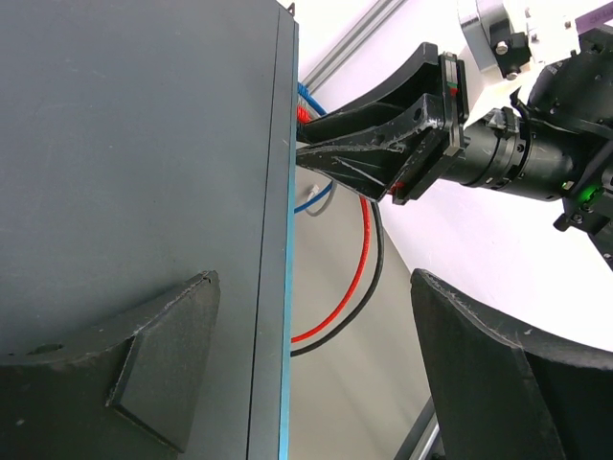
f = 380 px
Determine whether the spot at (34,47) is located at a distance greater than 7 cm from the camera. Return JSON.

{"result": true}

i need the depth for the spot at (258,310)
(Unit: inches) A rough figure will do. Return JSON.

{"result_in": 7}

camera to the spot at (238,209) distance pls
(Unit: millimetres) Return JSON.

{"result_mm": 182}

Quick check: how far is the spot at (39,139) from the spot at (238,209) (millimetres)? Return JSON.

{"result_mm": 83}

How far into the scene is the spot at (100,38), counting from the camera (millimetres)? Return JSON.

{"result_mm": 162}

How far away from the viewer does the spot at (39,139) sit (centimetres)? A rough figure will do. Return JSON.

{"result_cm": 13}

